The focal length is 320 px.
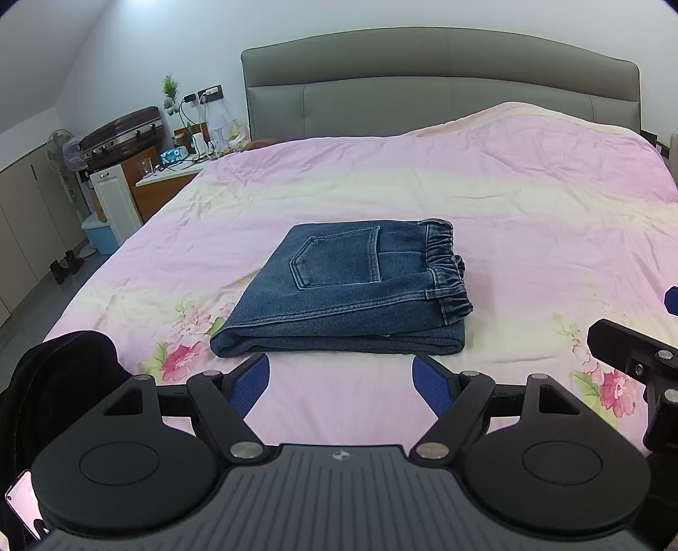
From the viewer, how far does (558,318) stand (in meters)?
0.359

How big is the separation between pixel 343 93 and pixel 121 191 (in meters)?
1.451

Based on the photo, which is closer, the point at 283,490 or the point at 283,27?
the point at 283,490

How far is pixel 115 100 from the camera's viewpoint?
1522mm

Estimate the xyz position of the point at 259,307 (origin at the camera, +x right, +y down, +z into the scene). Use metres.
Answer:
(-0.115, 0.036, 0.397)

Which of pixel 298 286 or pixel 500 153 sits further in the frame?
pixel 500 153

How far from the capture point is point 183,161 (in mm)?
1482

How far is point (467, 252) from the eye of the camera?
0.496 meters

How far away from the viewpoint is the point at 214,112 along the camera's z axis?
149.2cm

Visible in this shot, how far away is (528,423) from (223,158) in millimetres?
1105

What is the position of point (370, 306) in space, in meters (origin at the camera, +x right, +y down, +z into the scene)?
(0.027, 0.031, 0.362)

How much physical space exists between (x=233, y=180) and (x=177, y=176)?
0.730m

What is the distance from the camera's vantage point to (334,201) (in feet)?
2.282

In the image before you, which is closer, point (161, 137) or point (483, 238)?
point (483, 238)

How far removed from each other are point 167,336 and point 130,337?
0.279 feet

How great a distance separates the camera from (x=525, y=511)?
0.037 m

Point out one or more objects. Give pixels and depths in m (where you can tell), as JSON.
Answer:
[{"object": "suitcase", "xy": [123, 136], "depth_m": 1.339}, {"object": "blue denim pants", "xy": [348, 288], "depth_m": 0.394}, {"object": "pink floral bedspread", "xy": [487, 204], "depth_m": 0.617}, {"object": "dark garment", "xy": [64, 373]}, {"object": "grey padded headboard", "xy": [441, 89], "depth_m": 1.049}, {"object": "bedside table", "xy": [170, 178], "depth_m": 1.362}]

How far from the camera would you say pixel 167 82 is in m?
1.422
